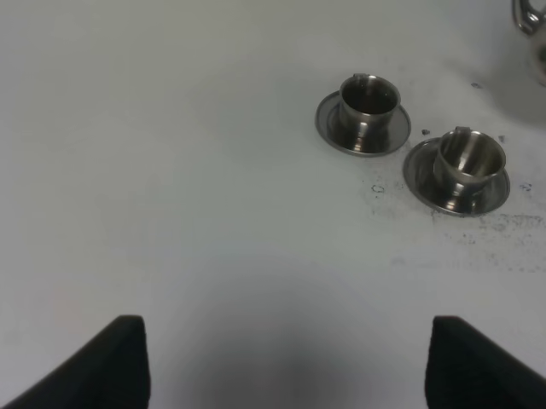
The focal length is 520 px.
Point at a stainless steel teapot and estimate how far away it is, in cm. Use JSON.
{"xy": [530, 20], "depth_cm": 46.3}
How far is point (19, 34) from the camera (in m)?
0.578
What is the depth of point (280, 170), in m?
0.477
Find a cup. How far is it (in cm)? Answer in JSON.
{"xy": [471, 158], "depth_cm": 46.7}
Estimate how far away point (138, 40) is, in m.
0.585
